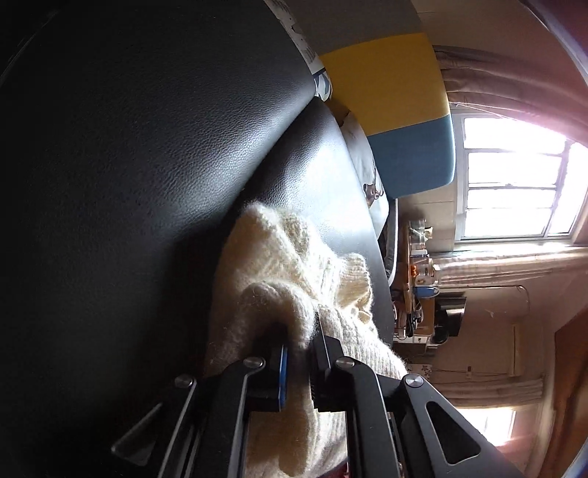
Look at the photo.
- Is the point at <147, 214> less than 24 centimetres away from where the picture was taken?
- Yes
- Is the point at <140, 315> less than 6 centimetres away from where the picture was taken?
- No
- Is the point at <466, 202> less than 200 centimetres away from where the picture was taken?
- Yes
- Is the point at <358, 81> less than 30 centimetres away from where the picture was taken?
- No
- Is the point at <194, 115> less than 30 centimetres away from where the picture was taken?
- Yes
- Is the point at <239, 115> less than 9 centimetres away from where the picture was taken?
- No
